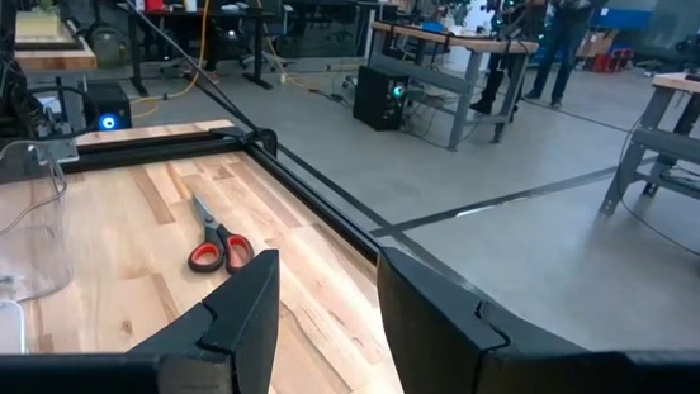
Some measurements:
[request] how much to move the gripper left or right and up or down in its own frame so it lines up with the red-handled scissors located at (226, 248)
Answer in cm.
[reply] Move the gripper 9.6 cm to the left and 16.7 cm down.
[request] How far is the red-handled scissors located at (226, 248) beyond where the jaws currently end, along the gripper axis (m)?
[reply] The red-handled scissors located at (226, 248): 0.343 m.
